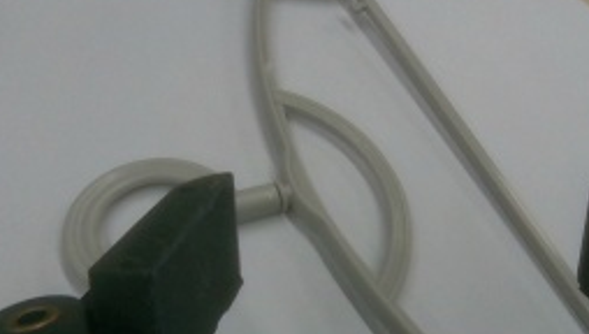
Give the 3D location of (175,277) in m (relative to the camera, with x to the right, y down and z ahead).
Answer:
(-0.017, 0.016, 0.074)

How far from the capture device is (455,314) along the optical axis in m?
0.199

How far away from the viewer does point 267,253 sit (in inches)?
8.07

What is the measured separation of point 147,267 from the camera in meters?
0.069

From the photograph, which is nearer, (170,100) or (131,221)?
(131,221)

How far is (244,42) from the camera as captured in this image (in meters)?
0.286

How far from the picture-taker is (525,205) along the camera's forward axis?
240mm

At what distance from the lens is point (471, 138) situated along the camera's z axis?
0.261 metres

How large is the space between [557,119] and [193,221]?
274 millimetres

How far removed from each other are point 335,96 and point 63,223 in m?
0.141

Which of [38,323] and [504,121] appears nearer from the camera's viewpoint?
[38,323]

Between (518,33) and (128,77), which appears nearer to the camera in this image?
(128,77)

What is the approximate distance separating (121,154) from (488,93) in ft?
0.671

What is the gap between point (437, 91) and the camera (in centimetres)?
27.9

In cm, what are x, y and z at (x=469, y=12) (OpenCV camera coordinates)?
(12.5, -11.1, 34.8)

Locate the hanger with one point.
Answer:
(383, 193)

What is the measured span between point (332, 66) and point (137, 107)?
0.106 meters

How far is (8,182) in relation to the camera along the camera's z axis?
21.1 centimetres
